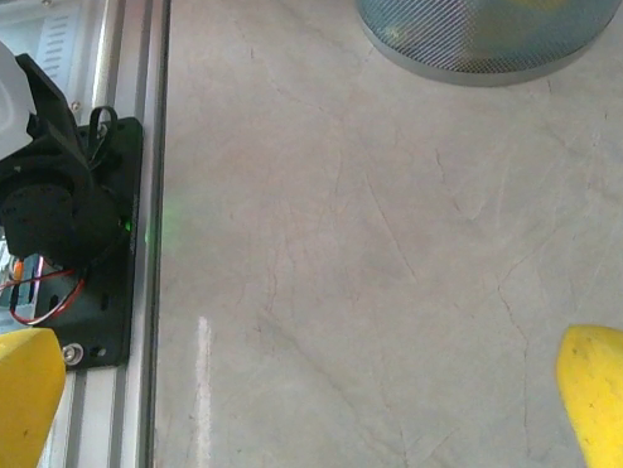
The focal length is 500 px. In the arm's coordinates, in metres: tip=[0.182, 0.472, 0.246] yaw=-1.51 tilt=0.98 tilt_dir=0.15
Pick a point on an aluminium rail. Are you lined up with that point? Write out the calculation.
Aluminium rail: at (143, 116)
Going straight down, the gripper lands at: (358, 417)
Offset right in the picture: about -0.171 m
Offset up in the picture: about 0.235 m
Picture right, in the arm's axes = (cos(yaw), sin(yaw)) = (cos(-1.51), sin(-1.51)) = (0.061, -0.998)
Picture up, in the arm's axes = (-sin(yaw), cos(yaw)) = (0.998, 0.061)
Move = offset right * picture right + offset up * picture up = -0.171 * (0.061, -0.998) + 0.235 * (0.998, 0.061) = (0.224, 0.185) m
New position = tip + move = (0.182, 0.472) + (0.224, 0.185) = (0.406, 0.657) m
Length of the move = sqrt(0.224^2 + 0.185^2) = 0.291 m
Lined up (within 0.02 m)? 0.291 >= 0.02, so no
